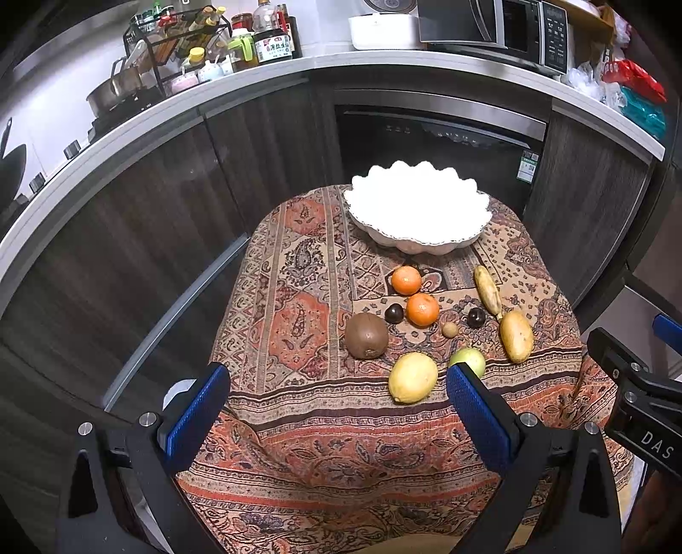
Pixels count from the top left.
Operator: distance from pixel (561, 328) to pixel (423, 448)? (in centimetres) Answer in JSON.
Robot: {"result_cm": 29.7}
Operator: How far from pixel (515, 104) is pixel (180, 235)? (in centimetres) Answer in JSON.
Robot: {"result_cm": 80.8}
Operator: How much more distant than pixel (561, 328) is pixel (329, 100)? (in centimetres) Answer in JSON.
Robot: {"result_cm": 32.9}
